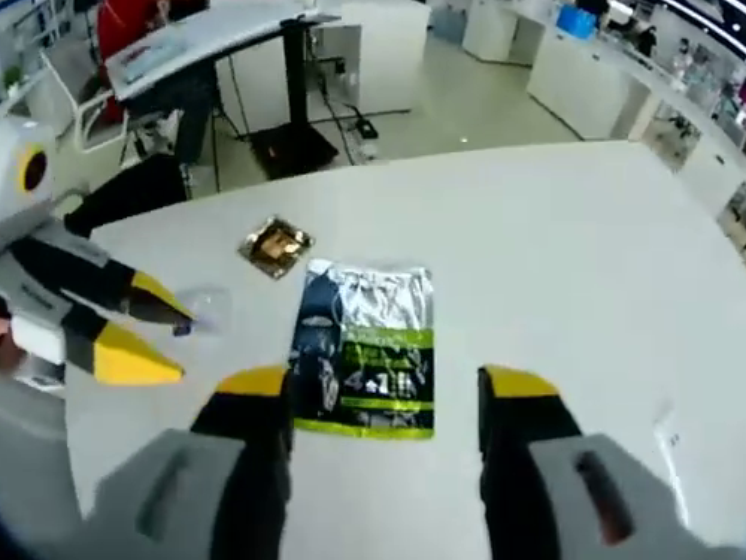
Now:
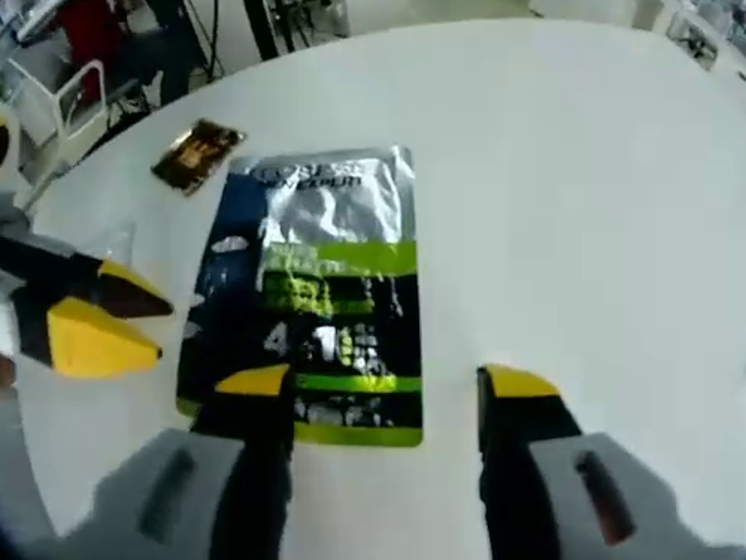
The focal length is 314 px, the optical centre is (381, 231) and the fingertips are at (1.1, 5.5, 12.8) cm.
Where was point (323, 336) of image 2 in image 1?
[381, 378]
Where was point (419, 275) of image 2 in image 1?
[435, 348]
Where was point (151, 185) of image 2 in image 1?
[239, 264]
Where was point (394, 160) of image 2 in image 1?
[421, 278]
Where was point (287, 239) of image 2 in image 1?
[356, 322]
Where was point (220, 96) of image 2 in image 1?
[285, 194]
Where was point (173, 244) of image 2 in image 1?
[268, 314]
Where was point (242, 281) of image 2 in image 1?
[328, 345]
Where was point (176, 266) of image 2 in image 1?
[272, 329]
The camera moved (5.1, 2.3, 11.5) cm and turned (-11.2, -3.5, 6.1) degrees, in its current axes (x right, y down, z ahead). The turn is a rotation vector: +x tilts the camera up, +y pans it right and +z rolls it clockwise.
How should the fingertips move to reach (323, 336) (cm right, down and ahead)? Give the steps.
Same point in image 1: (381, 378)
Lens distortion: small
With the camera's turn undone = (381, 378) rotated by (11.2, 3.5, -6.1) degrees = (411, 307)
Shift in x = 411 - 323 = 88 px
Pixels from centre = 411 - 381 = 30 px
Depth = (focal length · move right - pixels from centre · move ahead) / shift = (314 · 5.1 - 30 · 11.5) / 88 = (1601.4 - 345) / 88 = 1256.4 / 88 = 14.3 cm
Right of the camera ≈ -2.8 cm
Down from the camera ≈ 5.1 cm
From the fingertips = (right, down, depth) - fingertips = (-2.8, 5.1, 14.3) - (1.1, 5.5, 12.8) = (-3.9, -0.4, 1.5) cm
Between the fingers? no
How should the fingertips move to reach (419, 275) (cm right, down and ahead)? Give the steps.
Same point in image 1: (435, 348)
Lens distortion: too large to triangulate
Depth by eye ≈ 15.1 cm
Right of the camera = (x - centre x) · depth / focal length = (419 - 381) · 15.1 / 314 = 1.8 cm
Down from the camera = (y - centre y) · depth / focal length = (275 - 231) · 15.1 / 314 = 2.1 cm
From the fingertips = (right, down, depth) - fingertips = (1.8, 2.1, 15.1) - (1.1, 5.5, 12.8) = (0.7, -3.4, 2.3) cm
Between the fingers? no
